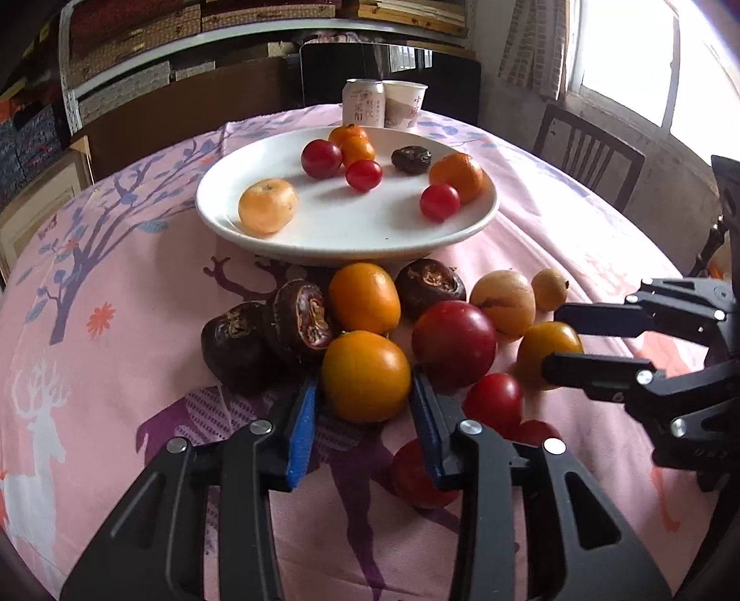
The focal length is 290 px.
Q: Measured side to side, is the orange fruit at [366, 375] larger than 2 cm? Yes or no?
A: Yes.
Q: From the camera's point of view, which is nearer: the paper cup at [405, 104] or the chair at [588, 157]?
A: The paper cup.
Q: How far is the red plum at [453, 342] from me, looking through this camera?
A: Approx. 111 mm.
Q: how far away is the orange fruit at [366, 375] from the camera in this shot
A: Approx. 102 mm.
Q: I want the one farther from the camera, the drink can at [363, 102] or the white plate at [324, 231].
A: The drink can.
